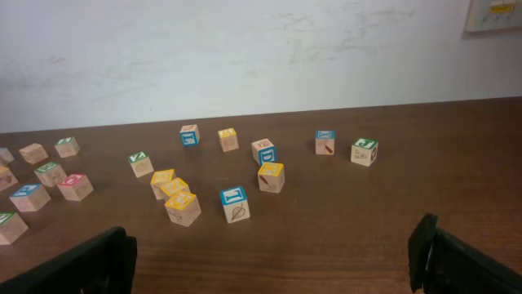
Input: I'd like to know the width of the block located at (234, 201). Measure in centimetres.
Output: Best guess: 2.9 centimetres.
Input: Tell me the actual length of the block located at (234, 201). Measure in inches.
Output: 1.6 inches, roughly.
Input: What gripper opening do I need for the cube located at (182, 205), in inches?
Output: Around 1.8 inches across.
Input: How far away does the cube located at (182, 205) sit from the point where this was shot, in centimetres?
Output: Close to 33.5 centimetres.
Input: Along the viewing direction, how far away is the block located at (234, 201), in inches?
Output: The block located at (234, 201) sits about 13.0 inches away.
